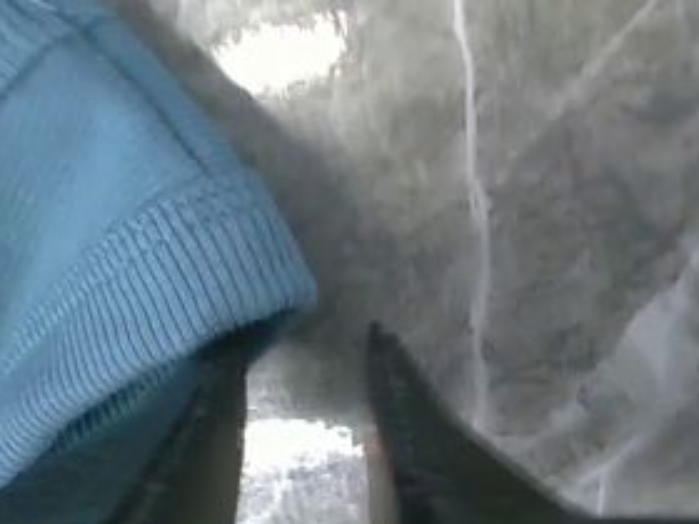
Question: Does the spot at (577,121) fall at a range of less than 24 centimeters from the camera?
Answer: Yes

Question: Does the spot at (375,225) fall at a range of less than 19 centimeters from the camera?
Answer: Yes

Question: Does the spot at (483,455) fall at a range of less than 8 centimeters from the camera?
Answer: No

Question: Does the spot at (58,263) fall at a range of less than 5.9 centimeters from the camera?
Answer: No

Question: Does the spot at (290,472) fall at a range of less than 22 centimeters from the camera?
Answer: Yes

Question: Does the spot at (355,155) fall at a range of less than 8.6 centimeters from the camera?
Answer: No

